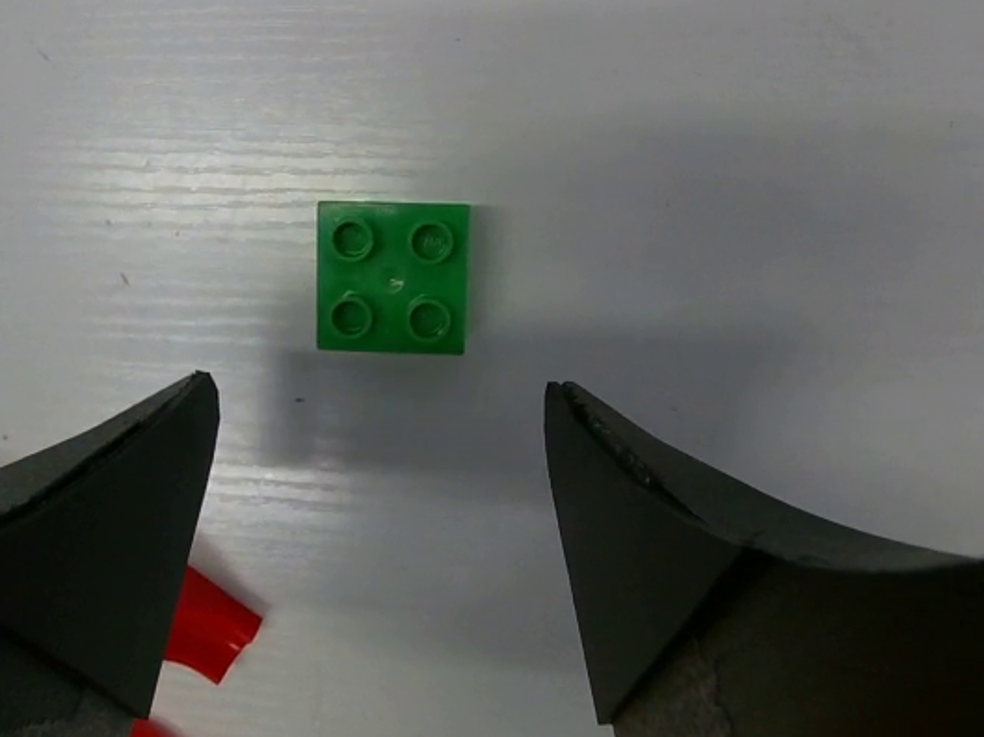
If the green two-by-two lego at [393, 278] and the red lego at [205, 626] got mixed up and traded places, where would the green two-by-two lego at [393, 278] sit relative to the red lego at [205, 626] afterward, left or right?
left
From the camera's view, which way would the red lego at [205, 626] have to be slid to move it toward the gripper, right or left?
right
